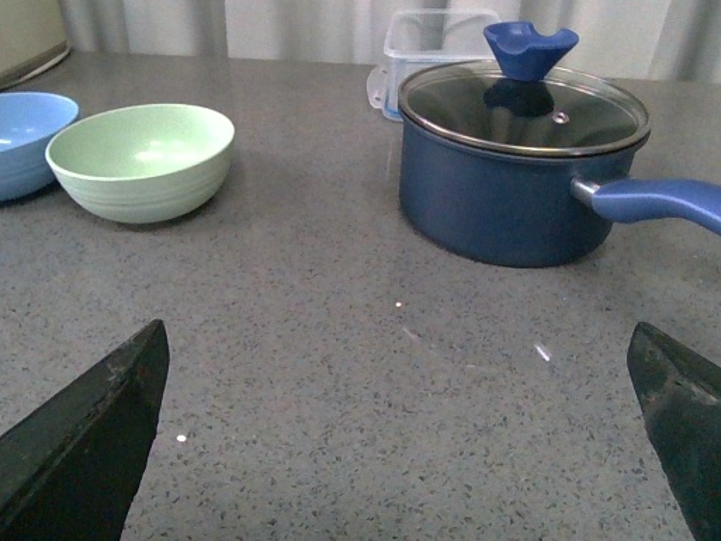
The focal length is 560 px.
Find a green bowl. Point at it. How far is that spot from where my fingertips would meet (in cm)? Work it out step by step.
Where the fingertips would meet: pixel (386, 336), depth ≈ 10.0 cm
Green bowl: pixel (137, 162), depth ≈ 47.6 cm
Forward = object depth − fingertip depth = 47.6 − 10.0 = 37.6 cm
Right of the fingertips ≈ -18.3 cm
Down from the fingertips ≈ -6.4 cm
Distance = √(forward² + right² + down²) = √(37.6² + (-18.3)² + (-6.4)²) = 42.3 cm
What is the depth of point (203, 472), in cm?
24.8
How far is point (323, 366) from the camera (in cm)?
30.2
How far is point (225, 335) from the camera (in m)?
0.322
